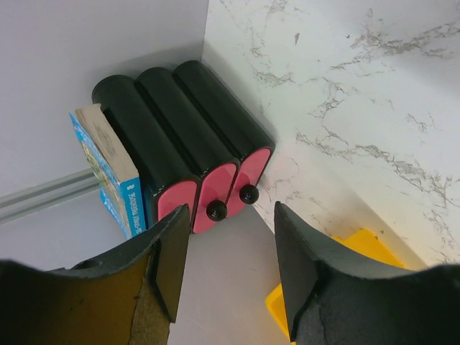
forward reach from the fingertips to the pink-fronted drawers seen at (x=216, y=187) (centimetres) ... 14.5
